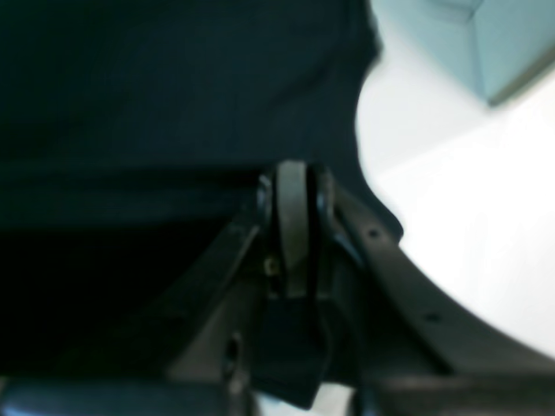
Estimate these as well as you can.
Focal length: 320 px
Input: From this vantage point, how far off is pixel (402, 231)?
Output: Around 22.1 cm.
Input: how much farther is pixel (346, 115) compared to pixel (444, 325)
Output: Around 18.8 cm.
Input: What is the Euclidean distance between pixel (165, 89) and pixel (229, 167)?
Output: Around 7.0 cm.
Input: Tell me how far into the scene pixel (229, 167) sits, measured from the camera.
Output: Around 20.0 cm.
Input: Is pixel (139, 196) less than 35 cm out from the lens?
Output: Yes.
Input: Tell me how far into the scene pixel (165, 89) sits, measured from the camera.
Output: Around 21.5 cm.
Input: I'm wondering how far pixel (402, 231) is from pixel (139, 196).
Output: Around 17.3 cm.
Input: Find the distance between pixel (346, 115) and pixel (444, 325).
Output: Around 21.0 cm.
